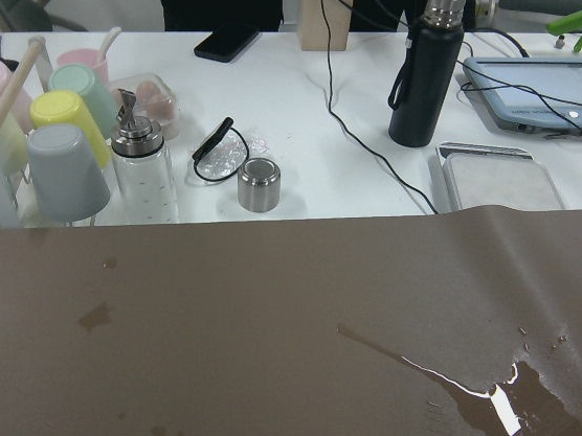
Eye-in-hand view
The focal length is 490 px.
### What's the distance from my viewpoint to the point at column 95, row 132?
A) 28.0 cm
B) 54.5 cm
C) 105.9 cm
B)

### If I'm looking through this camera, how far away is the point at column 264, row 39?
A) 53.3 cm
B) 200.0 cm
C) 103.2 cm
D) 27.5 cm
C)

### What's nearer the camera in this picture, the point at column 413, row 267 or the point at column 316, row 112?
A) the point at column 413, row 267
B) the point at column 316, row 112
A)

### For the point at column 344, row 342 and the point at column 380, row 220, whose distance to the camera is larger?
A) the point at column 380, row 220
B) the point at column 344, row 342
A)

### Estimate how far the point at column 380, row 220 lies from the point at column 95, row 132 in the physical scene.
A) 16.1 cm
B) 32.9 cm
B)

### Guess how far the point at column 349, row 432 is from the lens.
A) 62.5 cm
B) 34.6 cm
B)

